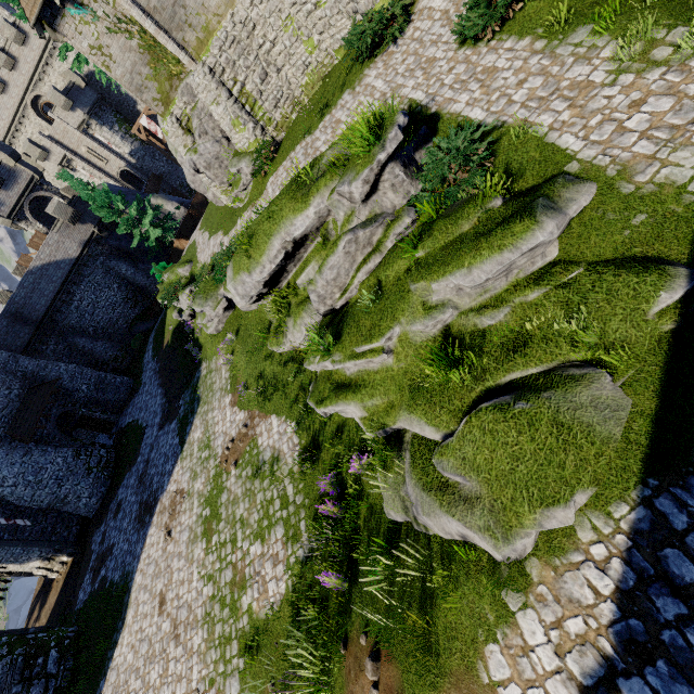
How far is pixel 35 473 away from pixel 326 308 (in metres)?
25.1

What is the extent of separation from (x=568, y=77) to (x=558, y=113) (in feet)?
2.90

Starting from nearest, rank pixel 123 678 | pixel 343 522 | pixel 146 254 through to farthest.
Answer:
1. pixel 343 522
2. pixel 123 678
3. pixel 146 254

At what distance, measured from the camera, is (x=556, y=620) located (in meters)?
4.14

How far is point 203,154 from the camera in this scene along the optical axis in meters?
18.7

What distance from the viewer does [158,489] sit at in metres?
17.9

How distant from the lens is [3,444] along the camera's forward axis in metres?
22.6

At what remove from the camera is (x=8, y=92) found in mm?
40875

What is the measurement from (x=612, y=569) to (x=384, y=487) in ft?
12.2

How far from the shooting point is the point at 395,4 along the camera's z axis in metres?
12.2

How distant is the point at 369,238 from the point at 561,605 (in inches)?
297

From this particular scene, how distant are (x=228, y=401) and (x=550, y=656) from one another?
14.7 metres

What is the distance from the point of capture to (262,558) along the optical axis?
1070cm

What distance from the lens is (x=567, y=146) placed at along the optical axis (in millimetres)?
6426

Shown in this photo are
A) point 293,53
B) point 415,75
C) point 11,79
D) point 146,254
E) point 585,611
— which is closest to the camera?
point 585,611

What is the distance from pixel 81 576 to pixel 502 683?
27171 millimetres

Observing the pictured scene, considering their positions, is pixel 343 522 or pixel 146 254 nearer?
pixel 343 522

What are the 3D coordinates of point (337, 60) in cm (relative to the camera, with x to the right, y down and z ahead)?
(-42, -1315, 1591)

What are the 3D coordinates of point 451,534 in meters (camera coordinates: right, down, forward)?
(1.65, 2.96, 5.48)

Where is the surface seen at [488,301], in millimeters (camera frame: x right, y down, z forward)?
(2498, -794, 6125)

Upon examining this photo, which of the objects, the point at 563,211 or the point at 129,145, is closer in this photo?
the point at 563,211

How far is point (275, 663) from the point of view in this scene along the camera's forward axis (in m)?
8.90

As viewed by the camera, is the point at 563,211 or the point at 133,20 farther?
the point at 133,20
